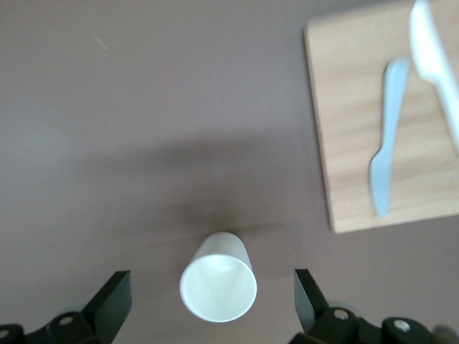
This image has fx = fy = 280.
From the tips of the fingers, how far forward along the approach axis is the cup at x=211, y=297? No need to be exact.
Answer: 5 inches
